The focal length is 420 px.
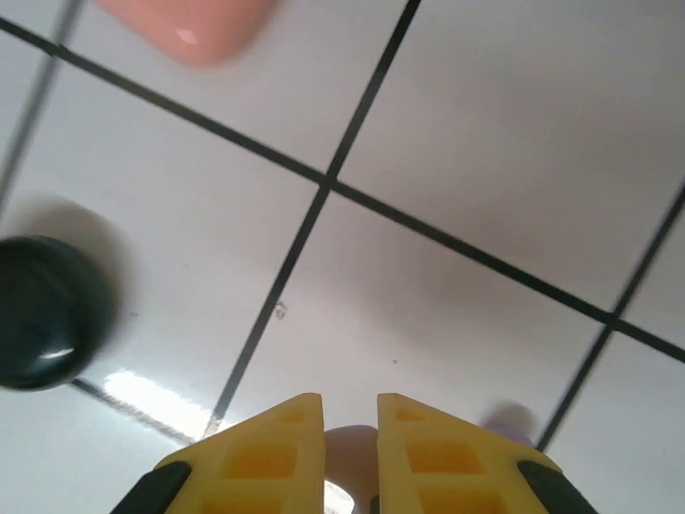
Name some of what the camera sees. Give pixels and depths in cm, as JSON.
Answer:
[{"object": "pale lavender earbud", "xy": [347, 441], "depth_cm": 9.1}]

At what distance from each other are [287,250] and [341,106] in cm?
4.8

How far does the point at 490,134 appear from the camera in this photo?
0.425 feet

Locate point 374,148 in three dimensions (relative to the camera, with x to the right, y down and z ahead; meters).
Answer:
(0.010, -0.035, 0.133)

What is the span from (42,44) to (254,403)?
0.451ft

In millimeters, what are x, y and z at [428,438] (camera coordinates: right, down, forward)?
(14, 30, 70)

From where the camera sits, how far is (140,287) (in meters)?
0.14

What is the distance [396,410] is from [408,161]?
79 millimetres

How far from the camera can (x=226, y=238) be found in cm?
13.8

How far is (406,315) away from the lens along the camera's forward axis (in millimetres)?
136

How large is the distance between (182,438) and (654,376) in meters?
0.16

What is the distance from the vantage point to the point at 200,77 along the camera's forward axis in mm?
135

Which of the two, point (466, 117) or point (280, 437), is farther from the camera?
point (466, 117)

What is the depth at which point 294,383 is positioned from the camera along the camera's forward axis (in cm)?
14.0

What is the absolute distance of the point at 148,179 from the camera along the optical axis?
0.14 m

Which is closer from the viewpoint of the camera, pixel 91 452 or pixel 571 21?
pixel 571 21

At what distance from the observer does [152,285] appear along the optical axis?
141 mm
